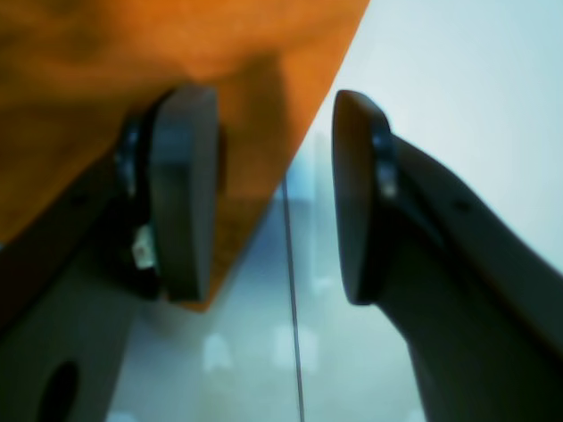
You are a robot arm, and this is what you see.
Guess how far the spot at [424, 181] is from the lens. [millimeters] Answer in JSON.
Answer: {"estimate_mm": 85}
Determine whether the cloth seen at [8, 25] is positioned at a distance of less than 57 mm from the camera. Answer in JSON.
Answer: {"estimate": false}
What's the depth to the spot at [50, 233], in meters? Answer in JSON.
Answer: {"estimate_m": 0.075}
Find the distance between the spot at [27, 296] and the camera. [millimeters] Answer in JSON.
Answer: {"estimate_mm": 62}
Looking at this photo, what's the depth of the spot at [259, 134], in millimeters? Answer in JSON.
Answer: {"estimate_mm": 153}
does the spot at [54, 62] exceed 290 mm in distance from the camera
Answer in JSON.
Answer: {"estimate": false}
